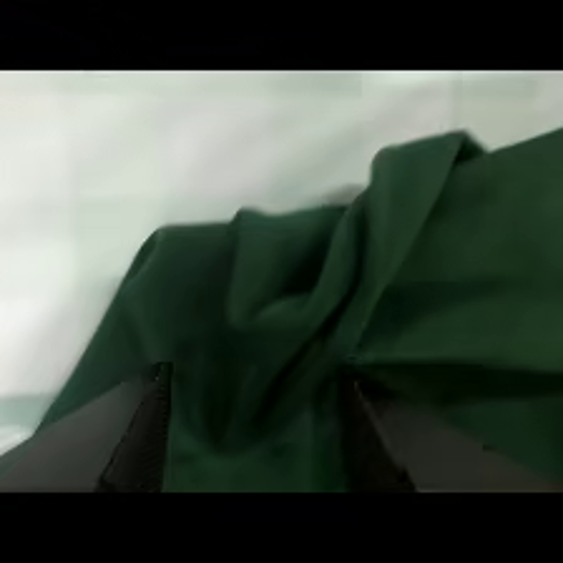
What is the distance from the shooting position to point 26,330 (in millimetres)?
238

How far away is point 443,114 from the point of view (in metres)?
0.257

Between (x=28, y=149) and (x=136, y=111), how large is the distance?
43mm

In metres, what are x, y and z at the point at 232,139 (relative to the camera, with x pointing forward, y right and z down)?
(0.241, -0.012, -0.061)

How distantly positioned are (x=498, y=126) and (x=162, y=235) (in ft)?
0.503

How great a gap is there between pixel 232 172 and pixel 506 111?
4.88 inches

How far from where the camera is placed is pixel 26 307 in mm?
236

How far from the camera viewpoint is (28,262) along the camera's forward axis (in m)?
0.233

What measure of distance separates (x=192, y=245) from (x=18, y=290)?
0.227 feet

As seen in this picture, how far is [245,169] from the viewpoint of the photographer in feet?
0.800

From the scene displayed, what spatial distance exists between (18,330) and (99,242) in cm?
4.7

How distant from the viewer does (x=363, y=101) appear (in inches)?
9.81

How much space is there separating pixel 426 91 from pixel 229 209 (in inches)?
3.82

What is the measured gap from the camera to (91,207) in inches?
9.21

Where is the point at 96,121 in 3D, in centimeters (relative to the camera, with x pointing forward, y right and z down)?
(22.9, -6.3, -6.4)

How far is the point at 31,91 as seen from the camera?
0.731 ft

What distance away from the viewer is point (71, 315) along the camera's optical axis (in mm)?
240

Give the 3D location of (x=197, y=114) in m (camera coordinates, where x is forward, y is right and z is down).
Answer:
(0.236, -0.025, -0.069)
